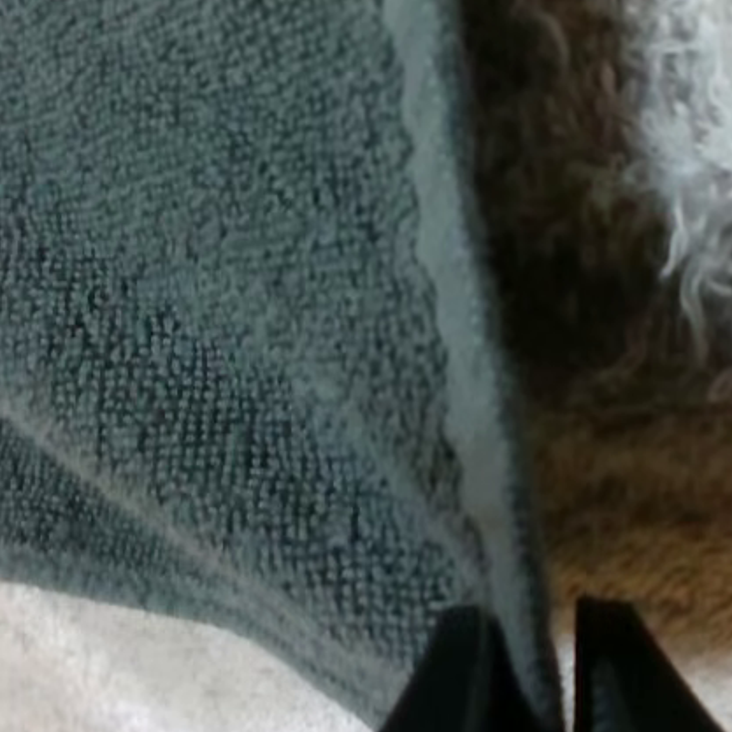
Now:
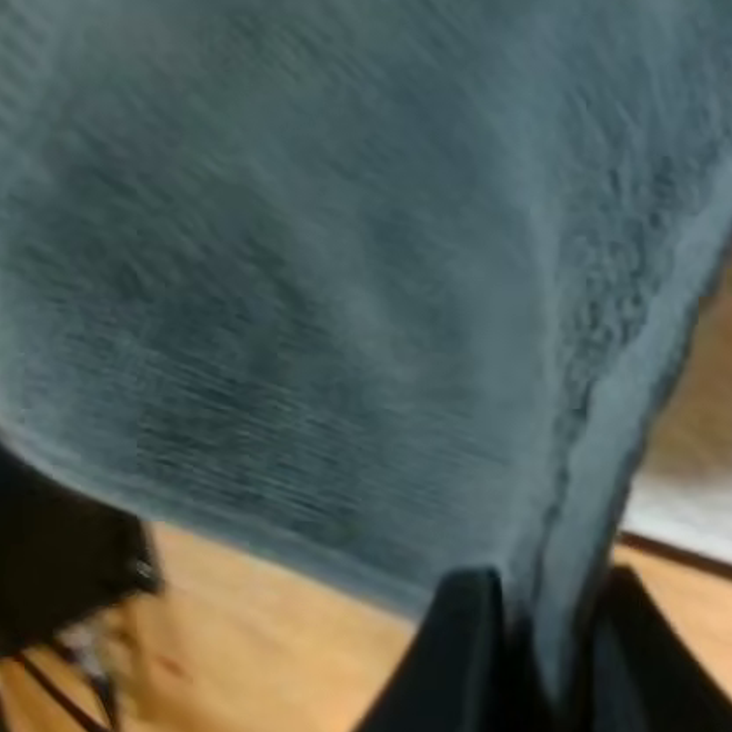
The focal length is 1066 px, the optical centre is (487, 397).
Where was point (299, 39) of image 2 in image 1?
out of view
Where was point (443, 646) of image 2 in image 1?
on the gripper
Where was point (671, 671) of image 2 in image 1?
on the gripper
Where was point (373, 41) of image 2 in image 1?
out of view
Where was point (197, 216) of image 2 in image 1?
out of view
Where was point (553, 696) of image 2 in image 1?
on the gripper
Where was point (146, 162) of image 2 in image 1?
out of view
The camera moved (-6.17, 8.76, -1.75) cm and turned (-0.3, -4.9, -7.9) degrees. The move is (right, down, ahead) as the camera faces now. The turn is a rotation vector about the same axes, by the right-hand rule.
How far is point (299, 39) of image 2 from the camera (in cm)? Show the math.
Match in image 1: out of view, so can't triangulate
Estimated depth ≈ 16.2 cm
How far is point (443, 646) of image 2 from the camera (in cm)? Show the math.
Match in image 1: it moves with the camera, so can't triangulate
Estimated depth ≈ 6.6 cm
